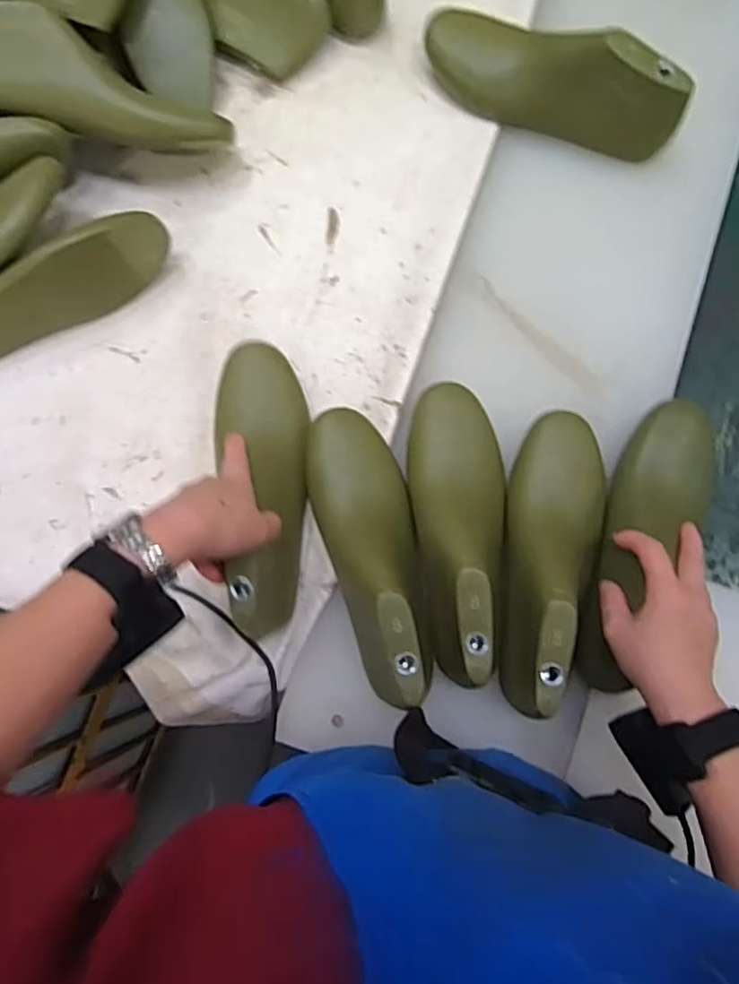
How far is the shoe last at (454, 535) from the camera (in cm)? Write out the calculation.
Endpoints: (454, 383), (454, 682)
Actual size ≈ 24.7 cm
Size in the image = 682 − 383 = 299 px
Focal length ≈ 660 px
Distance from the camera = focal length × actual size / size in the image = 660 × 24.7 / 299 = 54.5 cm
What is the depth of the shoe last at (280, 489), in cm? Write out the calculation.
Endpoints: (261, 342), (261, 639)
Actual size ≈ 25.2 cm
Size in the image = 639 − 342 = 297 px
Distance from the camera = focal length × actual size / size in the image = 660 × 25.2 / 297 = 56.0 cm
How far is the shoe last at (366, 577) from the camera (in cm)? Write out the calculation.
Endpoints: (334, 409), (409, 709)
Actual size ≈ 25.2 cm
Size in the image = √((409 − 334)² + (709 − 409)²) = 309 px
Distance from the camera = focal length × actual size / size in the image = 660 × 25.2 / 309 = 53.8 cm
